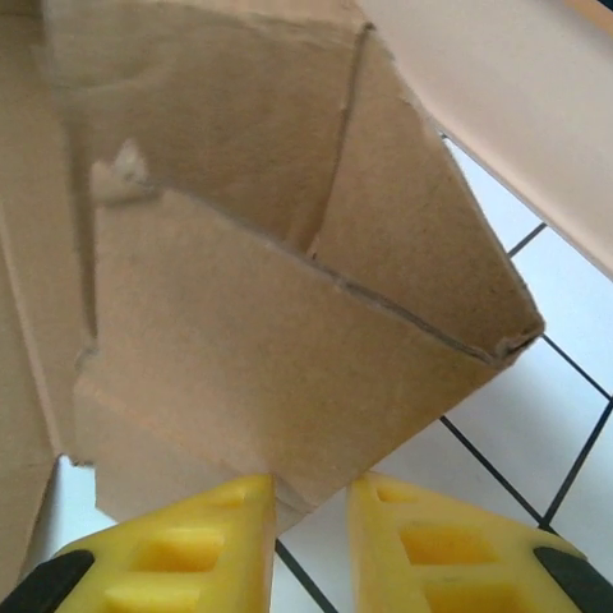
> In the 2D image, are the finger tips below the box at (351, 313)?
Yes.
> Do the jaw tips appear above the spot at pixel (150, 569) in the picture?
Yes.
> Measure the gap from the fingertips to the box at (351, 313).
It measures 4.8 cm.
